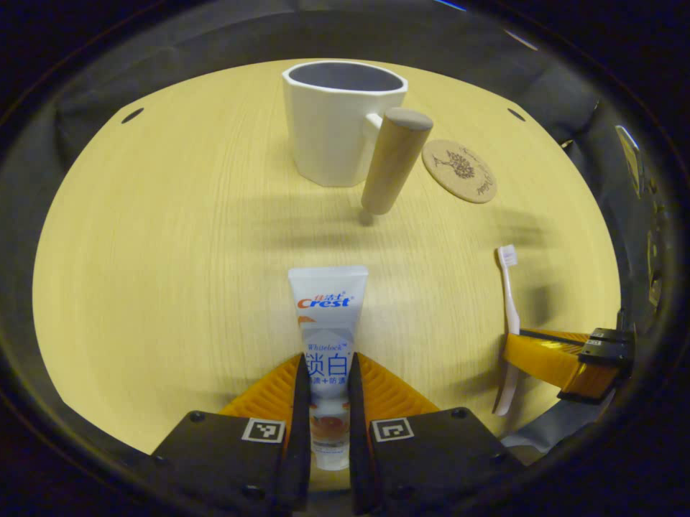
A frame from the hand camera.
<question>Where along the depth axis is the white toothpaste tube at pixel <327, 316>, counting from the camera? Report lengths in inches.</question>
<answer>roughly 5.7 inches</answer>
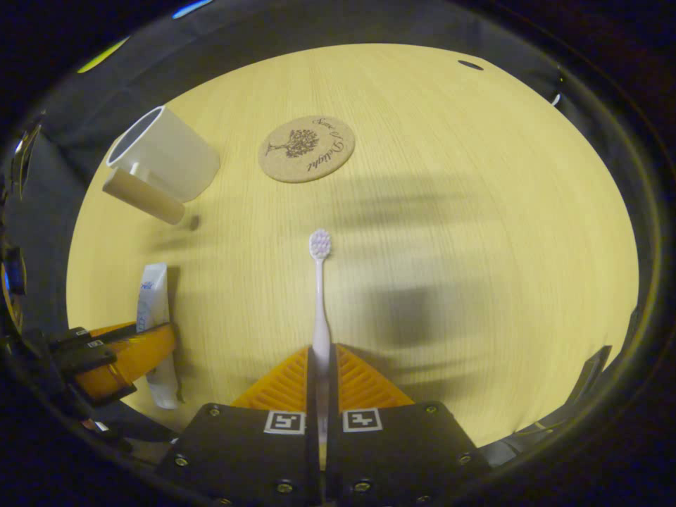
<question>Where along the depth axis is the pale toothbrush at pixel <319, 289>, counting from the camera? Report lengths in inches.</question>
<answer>roughly 5.3 inches</answer>
